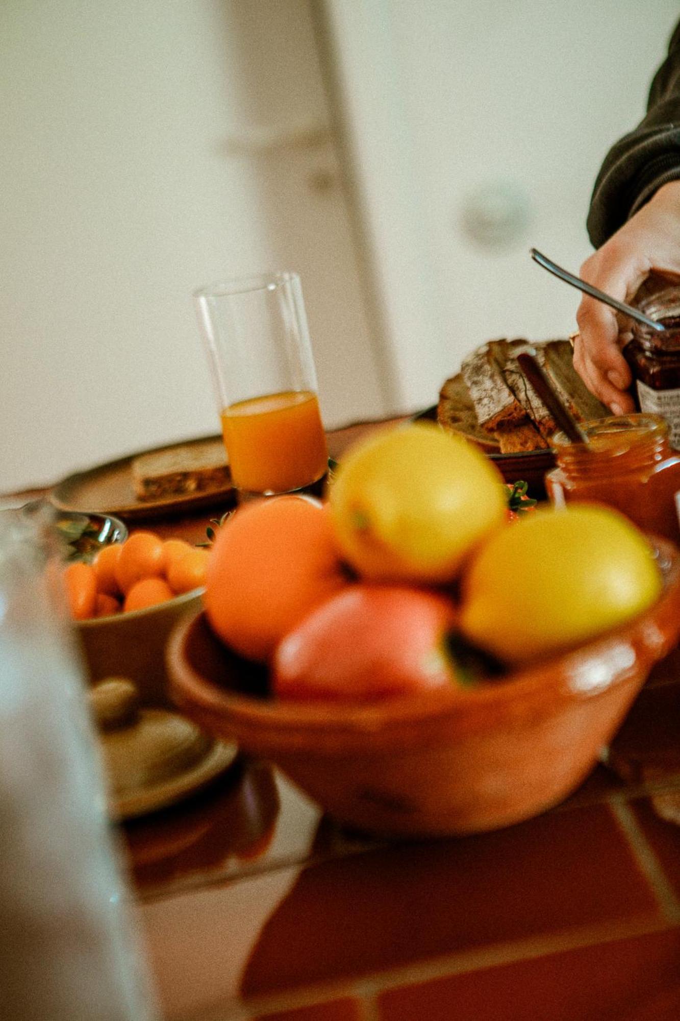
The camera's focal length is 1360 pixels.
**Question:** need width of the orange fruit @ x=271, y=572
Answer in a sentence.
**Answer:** It measures about 6.5 centimeters.

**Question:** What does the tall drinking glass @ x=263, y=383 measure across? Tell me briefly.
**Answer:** 7.2 centimeters

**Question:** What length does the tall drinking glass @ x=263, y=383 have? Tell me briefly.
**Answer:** 15.5 centimeters or so.

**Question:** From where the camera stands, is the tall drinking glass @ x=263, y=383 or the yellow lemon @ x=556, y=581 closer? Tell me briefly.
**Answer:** Should be the yellow lemon.

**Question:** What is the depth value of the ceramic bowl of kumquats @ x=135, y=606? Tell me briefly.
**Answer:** Approximately 67.0 centimeters.

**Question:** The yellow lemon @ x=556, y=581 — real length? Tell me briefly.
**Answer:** Probably 7.3 centimeters.

